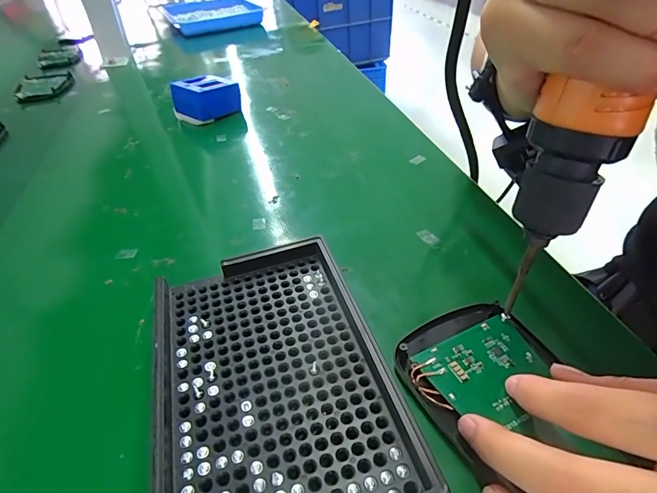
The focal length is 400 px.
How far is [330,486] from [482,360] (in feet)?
0.277

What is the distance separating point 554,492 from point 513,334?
7.9 centimetres

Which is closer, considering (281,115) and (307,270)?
(307,270)

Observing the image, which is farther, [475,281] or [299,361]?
[475,281]

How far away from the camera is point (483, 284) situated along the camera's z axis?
0.215 metres

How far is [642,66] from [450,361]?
0.410 feet

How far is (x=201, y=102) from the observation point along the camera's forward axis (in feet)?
1.279

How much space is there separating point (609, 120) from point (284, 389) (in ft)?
0.496

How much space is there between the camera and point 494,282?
214 mm

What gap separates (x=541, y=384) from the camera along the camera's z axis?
0.474ft

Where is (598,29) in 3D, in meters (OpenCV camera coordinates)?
(0.076, -0.061, 0.113)

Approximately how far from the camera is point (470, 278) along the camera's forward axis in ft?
0.729

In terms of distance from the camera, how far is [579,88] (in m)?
0.129

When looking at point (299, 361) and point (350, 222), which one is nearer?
point (299, 361)

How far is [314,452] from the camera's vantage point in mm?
144

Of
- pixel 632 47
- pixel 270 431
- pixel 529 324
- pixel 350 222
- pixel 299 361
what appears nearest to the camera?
pixel 632 47

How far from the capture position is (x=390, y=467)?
0.455ft

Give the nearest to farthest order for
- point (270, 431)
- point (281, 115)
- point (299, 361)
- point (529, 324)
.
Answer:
point (270, 431) < point (299, 361) < point (529, 324) < point (281, 115)

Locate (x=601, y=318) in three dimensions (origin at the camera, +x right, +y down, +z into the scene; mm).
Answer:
(137, 36, 200)

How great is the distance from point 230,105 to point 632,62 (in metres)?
0.368

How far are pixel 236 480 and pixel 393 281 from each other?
0.128 metres

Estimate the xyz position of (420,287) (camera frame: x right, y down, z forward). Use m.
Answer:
(0.051, 0.023, 0.221)

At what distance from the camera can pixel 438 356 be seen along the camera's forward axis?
0.179 meters
